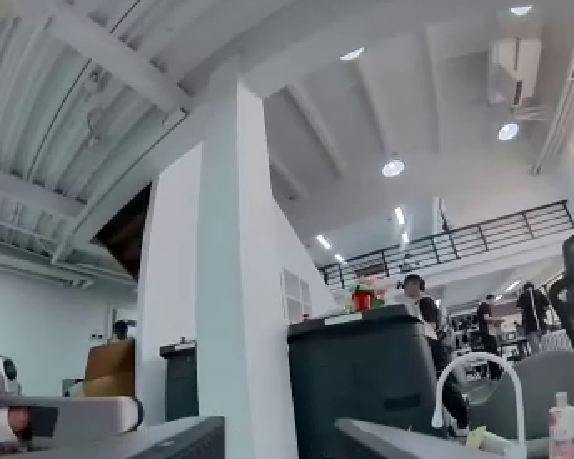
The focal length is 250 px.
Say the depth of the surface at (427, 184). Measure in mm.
5946
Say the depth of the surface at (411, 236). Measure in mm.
6199
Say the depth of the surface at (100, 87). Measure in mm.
1476
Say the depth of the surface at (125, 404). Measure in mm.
120
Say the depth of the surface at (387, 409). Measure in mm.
639
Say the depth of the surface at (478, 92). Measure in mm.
4472
